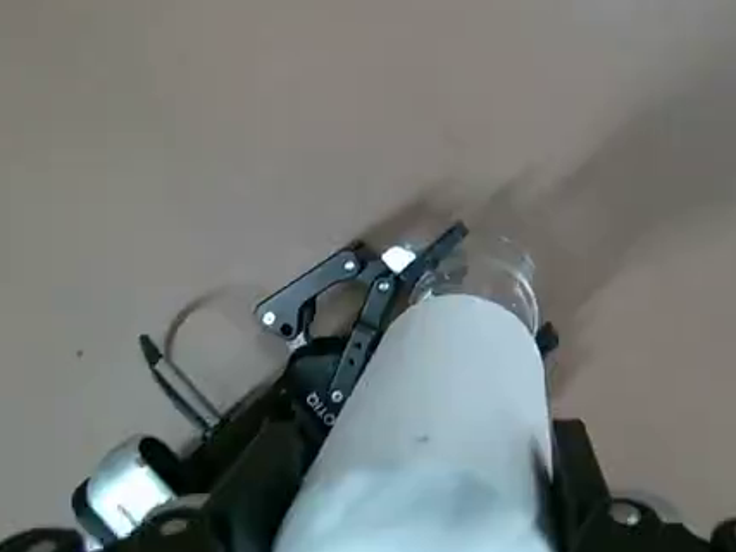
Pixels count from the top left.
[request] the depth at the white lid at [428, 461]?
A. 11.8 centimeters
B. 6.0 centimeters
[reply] A.
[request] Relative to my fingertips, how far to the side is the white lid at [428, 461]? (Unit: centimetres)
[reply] Right by 0.2 centimeters
